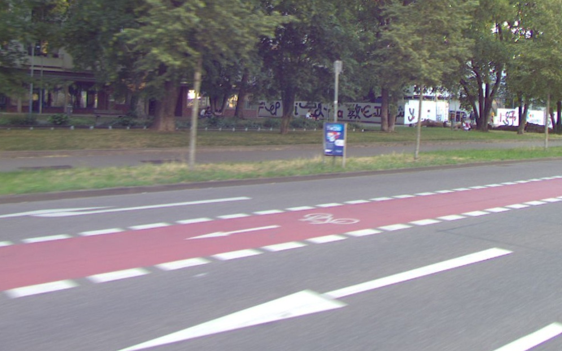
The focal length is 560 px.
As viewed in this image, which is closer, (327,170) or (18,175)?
(18,175)

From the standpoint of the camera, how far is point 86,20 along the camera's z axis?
1890 cm

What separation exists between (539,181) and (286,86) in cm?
1236

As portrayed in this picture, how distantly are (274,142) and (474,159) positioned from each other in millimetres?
7073

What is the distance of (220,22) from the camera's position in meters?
13.8

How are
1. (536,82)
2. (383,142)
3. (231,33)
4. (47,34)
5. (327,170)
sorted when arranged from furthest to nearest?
(536,82), (383,142), (47,34), (327,170), (231,33)

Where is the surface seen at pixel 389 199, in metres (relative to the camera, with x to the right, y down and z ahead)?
(1.99, 0.41, 10.54)

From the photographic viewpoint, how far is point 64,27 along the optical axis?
18.2 meters

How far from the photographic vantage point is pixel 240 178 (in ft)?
41.3

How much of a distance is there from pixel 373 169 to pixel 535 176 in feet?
14.0

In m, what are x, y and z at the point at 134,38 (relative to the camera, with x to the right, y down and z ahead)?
(-3.39, -3.02, 12.57)

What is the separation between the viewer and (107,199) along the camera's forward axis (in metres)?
9.75

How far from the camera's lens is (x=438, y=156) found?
1914 centimetres

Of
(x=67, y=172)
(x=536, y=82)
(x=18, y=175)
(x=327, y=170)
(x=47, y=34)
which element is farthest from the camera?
(x=536, y=82)

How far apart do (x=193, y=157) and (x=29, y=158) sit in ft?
14.8

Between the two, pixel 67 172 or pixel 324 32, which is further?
pixel 324 32

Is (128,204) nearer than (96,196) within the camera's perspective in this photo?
Yes

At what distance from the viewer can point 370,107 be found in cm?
6255

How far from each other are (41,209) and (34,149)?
23.3ft

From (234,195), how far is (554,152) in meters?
17.6

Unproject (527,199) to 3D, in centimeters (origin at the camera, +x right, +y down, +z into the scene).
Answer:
(461, 42, 1081)

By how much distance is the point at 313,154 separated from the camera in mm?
18982

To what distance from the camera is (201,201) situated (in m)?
9.77
